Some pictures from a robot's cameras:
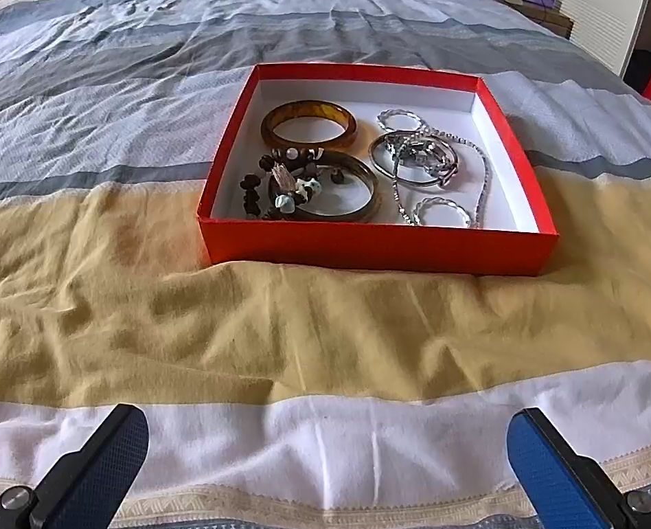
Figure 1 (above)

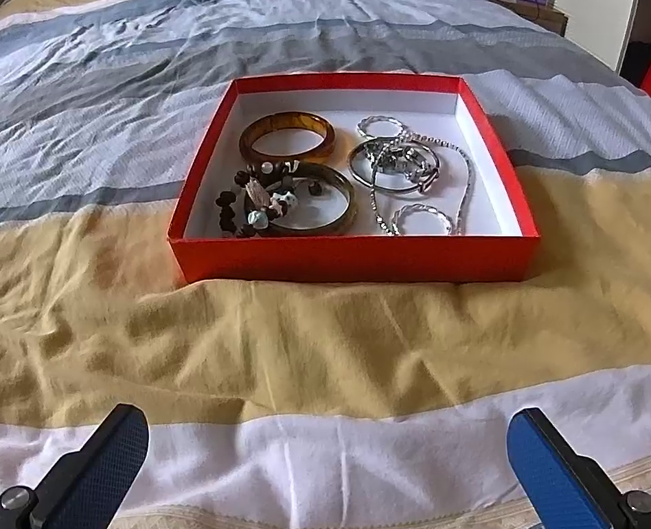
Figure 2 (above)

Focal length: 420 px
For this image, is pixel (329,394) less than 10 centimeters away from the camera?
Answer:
Nope.
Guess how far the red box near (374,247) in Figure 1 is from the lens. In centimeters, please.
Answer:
~22.4 centimeters.
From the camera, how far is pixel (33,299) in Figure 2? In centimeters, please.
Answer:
~23.0 centimeters.
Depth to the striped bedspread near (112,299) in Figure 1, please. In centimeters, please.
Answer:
~21.4 centimeters.
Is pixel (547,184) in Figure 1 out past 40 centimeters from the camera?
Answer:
Nope.
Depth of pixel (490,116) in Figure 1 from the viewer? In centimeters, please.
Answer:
~32.1 centimeters.
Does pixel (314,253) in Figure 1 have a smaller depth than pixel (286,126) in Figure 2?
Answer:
Yep.
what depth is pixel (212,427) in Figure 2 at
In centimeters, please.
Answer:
~17.8 centimeters.
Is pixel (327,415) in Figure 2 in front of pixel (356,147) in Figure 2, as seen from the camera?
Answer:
Yep.
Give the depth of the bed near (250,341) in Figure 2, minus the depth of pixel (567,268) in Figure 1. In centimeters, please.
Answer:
-3.1 centimeters.
